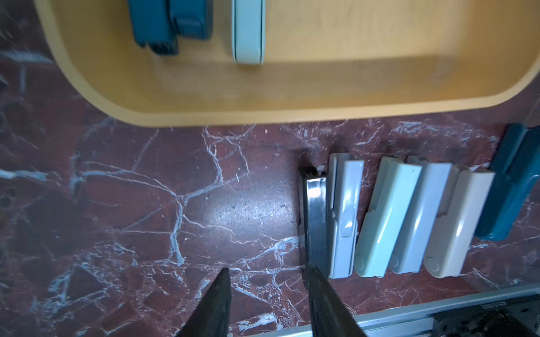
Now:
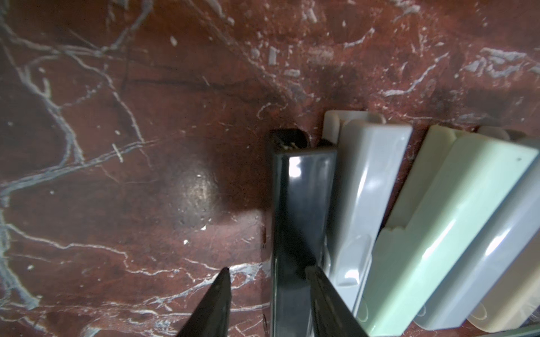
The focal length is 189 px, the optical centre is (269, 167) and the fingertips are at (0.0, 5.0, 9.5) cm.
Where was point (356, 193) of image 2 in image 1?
[344, 190]
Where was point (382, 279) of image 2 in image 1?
[367, 241]
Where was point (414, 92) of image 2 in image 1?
[370, 142]
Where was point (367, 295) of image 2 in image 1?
[361, 251]
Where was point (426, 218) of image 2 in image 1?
[382, 203]
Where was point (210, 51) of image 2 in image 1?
[280, 133]
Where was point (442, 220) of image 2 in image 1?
[387, 204]
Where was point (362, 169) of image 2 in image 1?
[345, 179]
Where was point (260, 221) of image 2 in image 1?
[298, 212]
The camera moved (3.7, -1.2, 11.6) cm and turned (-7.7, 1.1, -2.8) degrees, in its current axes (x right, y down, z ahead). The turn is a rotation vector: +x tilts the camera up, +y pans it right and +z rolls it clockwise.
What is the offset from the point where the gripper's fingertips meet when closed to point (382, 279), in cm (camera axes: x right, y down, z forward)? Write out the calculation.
In image 1: (367, 241)
Lens distortion: small
With the camera's turn undone = (367, 241) rotated by (7.7, -1.1, 2.8) degrees = (355, 217)
Parallax in y = 217 - 279 = -62 px
Pixels from centre = 217 - 167 = 50 px
Depth = (focal length * move down - pixels from centre * move ahead) / parallax = (189 * (-1.2) - 50 * 11.6) / (-62) = (-226.8 - 580) / (-62) = -806.8 / (-62) = 13.0 cm
Right of the camera: about 7.8 cm
Down from the camera: about 7.2 cm
From the fingertips = (right, down, depth) - fingertips = (7.8, 7.2, 13.0) - (0.0, 5.0, 9.5) = (7.8, 2.2, 3.5) cm
Between the fingers? no
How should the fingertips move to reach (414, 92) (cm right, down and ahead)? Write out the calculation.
In image 1: (370, 142)
Lens distortion: small
With the camera's turn undone = (370, 142) rotated by (7.7, -1.1, 2.8) degrees = (370, 121)
Parallax in x = 370 - 414 = -44 px
Pixels from centre = 370 - 269 = 101 px
Depth = (focal length * move right - pixels from centre * move ahead) / parallax = (189 * 3.7 - 101 * 11.6) / (-44) = (699.3 - 1171.6) / (-44) = -472.3 / (-44) = 10.7 cm
Right of the camera: about 8.2 cm
Down from the camera: about -4.0 cm
From the fingertips = (right, down, depth) - fingertips = (8.2, -4.0, 10.7) - (0.0, 5.0, 9.5) = (8.2, -9.0, 1.2) cm
Between the fingers? no
